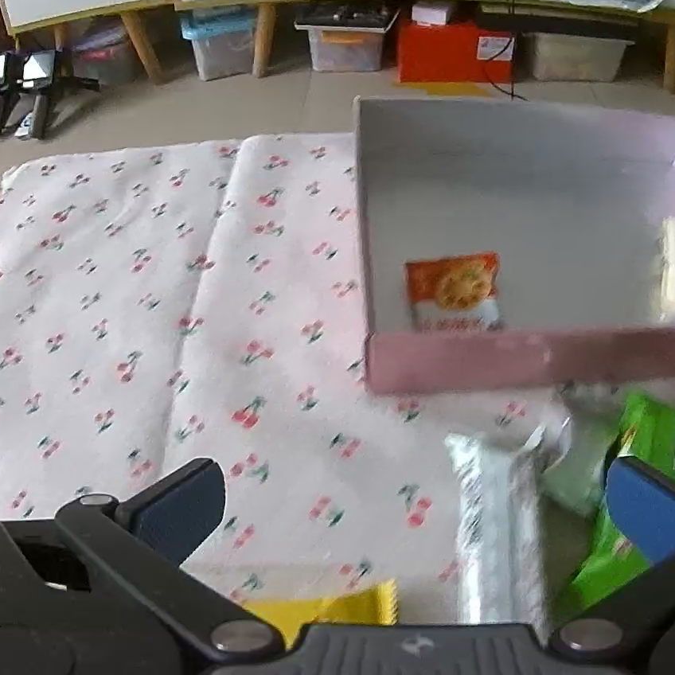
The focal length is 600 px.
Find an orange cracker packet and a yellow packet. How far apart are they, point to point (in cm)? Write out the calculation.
Orange cracker packet: at (449, 291), depth ≈ 30.1 cm
Yellow packet: at (373, 604), depth ≈ 21.0 cm
Difference across the image ≈ 12.8 cm
Depth difference = 30.1 - 21.0 = 9.1 cm
Straight-line distance = sqrt(difference across the image^2 + depth difference^2) = sqrt(12.8^2 + 9.1^2) = 15.7 cm
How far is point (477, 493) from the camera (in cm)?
22.4
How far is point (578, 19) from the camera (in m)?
1.004
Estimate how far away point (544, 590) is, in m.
0.198
